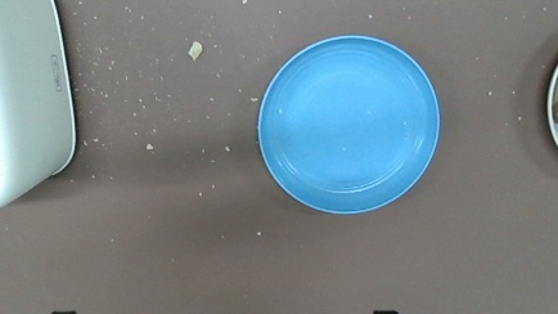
### Is the blue plate more than 0.3 metres wide, edge to edge?
no

